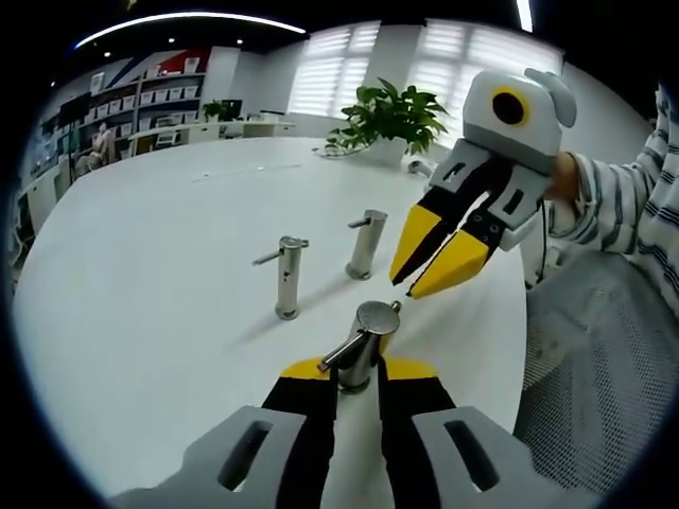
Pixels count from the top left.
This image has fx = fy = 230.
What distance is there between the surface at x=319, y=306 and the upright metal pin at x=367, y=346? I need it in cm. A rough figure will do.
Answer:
9 centimeters
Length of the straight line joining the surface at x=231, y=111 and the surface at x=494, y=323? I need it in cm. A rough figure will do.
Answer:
371 centimeters
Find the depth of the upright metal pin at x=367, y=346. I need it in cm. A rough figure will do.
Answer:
9 centimeters
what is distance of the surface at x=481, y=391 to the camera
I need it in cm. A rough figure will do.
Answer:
13 centimeters
